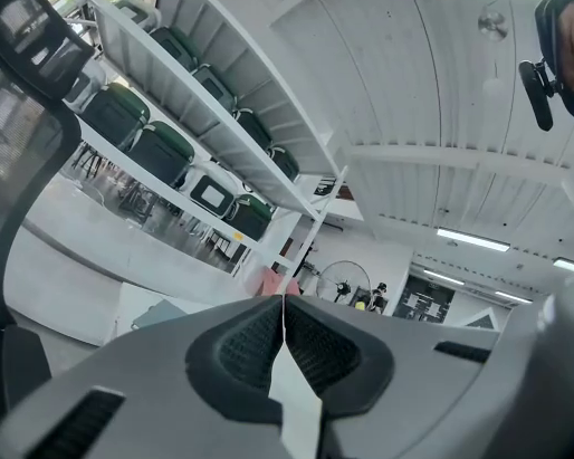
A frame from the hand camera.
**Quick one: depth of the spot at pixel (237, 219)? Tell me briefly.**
1050 millimeters.

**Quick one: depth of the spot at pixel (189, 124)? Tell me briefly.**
956 millimeters.

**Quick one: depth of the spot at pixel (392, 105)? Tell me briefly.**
1436 millimeters.

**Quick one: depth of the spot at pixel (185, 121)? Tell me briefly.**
932 millimeters.

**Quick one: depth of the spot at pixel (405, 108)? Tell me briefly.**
1373 millimeters.

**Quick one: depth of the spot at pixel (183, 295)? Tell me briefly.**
822 millimeters.

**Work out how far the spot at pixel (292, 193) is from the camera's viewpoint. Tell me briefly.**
About 1135 millimeters.

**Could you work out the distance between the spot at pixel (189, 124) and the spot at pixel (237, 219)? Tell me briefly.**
Close to 768 millimeters.

